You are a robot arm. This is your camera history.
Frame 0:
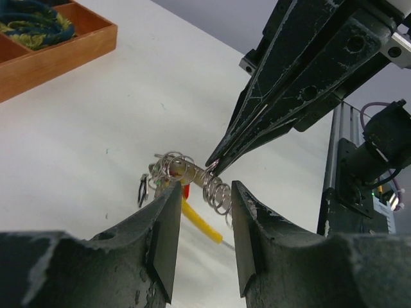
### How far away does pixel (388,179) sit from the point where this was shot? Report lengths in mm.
392 mm

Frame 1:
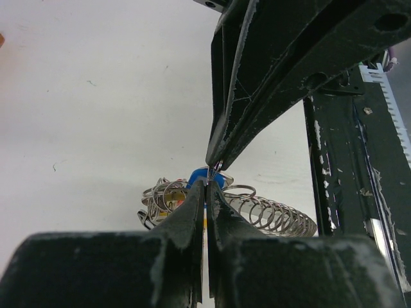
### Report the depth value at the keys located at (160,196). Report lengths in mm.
163 mm

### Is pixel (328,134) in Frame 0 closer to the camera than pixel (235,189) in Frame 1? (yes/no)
No

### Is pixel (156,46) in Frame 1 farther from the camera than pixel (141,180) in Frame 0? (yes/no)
Yes

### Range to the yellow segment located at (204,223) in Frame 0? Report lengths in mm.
253 mm

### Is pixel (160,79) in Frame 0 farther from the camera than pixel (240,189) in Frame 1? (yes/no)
Yes

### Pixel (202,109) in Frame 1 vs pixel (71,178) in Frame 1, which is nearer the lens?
Pixel (71,178) in Frame 1

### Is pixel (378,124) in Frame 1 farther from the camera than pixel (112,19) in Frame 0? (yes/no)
No

